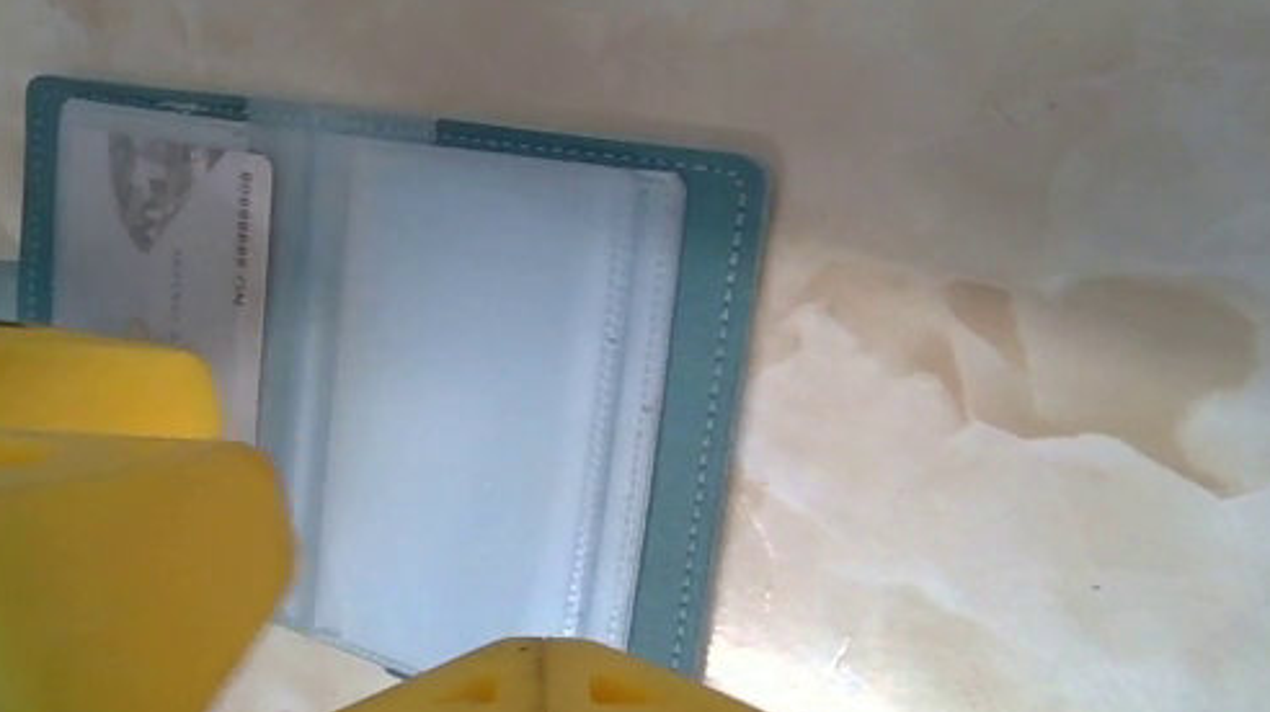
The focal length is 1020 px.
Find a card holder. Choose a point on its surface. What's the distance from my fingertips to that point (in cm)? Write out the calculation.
Where the fingertips would meet: at (549, 691), depth ≈ 9.3 cm
Card holder: at (494, 426), depth ≈ 17.7 cm
Forward = object depth - fingertip depth = 17.7 - 9.3 = 8.4 cm
Right of the fingertips ≈ -0.9 cm
Down from the fingertips ≈ -1.5 cm
Total distance = √(forward² + right² + down²) = √(8.4² + (-0.9)² + (-1.5)²) = 8.6 cm
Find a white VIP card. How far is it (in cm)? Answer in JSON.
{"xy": [161, 199], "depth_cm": 20.5}
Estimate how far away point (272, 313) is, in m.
0.191
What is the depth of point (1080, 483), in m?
0.145
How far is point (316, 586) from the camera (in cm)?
19.8
